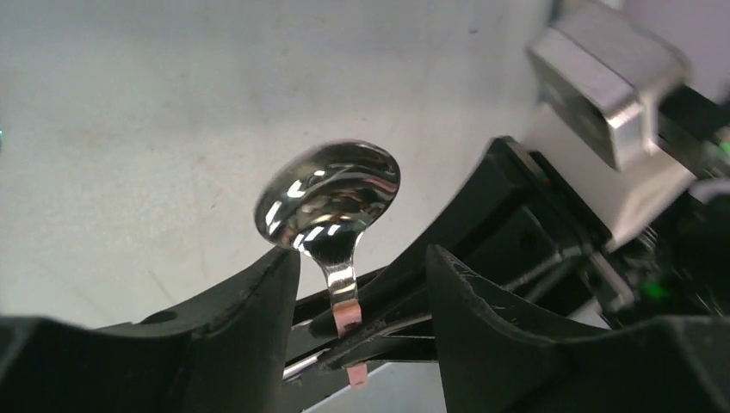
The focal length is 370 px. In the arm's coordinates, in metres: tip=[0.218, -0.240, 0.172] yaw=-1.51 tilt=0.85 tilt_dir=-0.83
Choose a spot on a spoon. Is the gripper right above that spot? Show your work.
Spoon: pixel (330, 193)
Going straight down, the gripper lands at: (214, 168)
Gap right in the picture ≈ -0.009 m, ignoring height (the point only appears right of the landing spot because of the viewpoint)
Gap up in the picture ≈ 0.026 m, ignoring height (the point only appears below the landing spot because of the viewpoint)
Picture right, in the arm's axes = (cos(yaw), sin(yaw)) = (cos(-1.51), sin(-1.51)) = (0.061, -0.998)
Picture up, in the arm's axes = (-sin(yaw), cos(yaw)) = (0.998, 0.061)
Move = gap right × picture right + gap up × picture up = -0.009 × (0.061, -0.998) + 0.026 × (0.998, 0.061) = (0.025, 0.011) m
New position = tip + move = (0.218, -0.240) + (0.025, 0.011) = (0.243, -0.229) m
Length of the move = √(0.025² + 0.011²) = 0.027 m
Lined up (within 0.02 m)? 0.027 ≥ 0.02, so no
